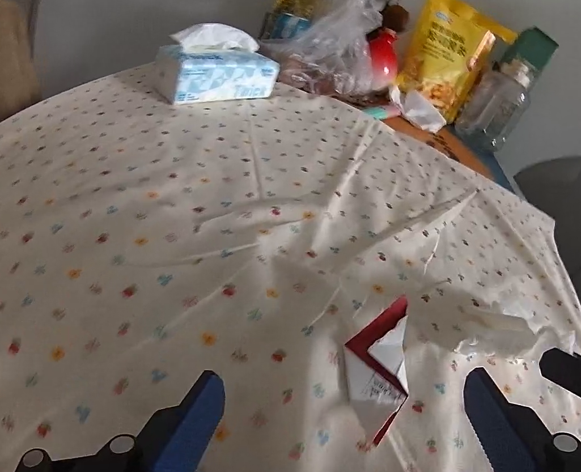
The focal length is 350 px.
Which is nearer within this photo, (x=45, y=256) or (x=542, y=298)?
(x=45, y=256)

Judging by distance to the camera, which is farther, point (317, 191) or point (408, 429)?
point (317, 191)

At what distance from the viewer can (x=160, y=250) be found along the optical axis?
7.93 inches

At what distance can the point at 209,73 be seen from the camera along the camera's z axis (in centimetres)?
36.4

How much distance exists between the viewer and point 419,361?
187mm

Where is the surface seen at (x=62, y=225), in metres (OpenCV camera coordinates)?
(-0.151, -0.012, 0.194)

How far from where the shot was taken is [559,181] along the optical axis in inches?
23.17

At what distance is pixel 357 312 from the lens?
20.2cm

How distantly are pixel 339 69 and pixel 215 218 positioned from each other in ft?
1.441

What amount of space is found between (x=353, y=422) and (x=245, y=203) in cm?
17.0

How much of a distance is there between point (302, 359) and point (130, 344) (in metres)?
0.087

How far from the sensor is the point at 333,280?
0.218 metres

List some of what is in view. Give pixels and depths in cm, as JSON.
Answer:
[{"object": "tissue", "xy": [495, 331], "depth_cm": 19.4}, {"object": "torn red-and-white paper wrapper", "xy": [379, 371], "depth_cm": 17.1}, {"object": "flowered tablecloth", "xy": [115, 257], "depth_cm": 18.8}]

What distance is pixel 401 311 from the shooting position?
183 millimetres

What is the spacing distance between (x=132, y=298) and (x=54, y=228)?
83 mm

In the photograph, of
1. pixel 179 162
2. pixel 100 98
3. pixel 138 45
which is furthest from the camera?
pixel 138 45

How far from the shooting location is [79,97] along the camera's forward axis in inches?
13.28

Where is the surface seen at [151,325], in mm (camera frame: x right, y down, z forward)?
(-71, 43, 163)
